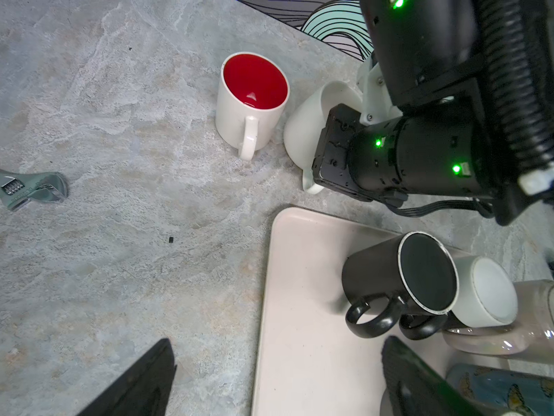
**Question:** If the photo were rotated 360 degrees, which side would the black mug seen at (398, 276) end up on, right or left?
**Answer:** Right.

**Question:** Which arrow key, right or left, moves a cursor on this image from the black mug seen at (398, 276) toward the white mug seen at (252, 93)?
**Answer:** Left.

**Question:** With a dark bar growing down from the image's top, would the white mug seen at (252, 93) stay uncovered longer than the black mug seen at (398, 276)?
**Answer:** No.

